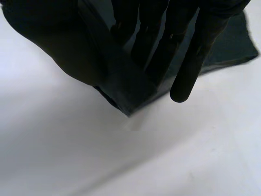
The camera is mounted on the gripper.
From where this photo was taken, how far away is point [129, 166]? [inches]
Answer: The camera is 8 inches from point [129, 166].
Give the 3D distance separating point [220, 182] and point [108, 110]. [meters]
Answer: Close to 0.20 meters.
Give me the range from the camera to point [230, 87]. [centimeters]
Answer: I'd estimate 29 centimeters.
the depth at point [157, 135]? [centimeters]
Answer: 23 centimeters from the camera.
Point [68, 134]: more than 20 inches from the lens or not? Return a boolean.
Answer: False
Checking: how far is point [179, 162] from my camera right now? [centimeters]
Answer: Roughly 23 centimeters.
